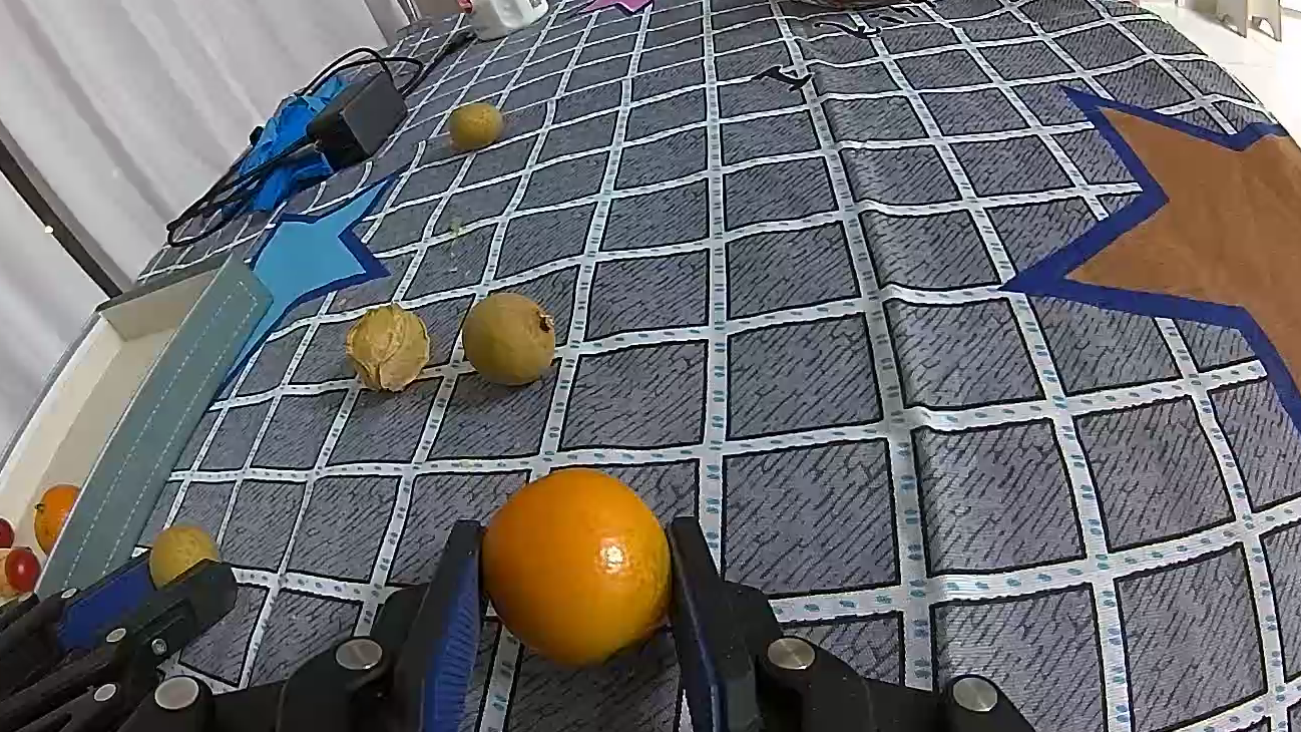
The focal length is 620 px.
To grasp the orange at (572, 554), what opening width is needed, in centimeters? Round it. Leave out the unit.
3
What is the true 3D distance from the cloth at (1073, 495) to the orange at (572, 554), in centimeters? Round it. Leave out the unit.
10
